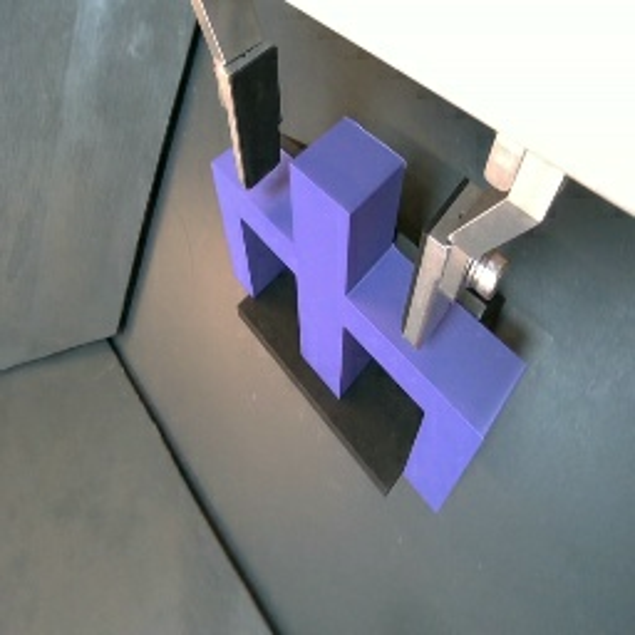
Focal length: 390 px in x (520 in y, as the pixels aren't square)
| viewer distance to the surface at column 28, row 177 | 32.2 cm |
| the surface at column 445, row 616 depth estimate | 21.2 cm |
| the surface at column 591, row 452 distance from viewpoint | 17.1 cm |
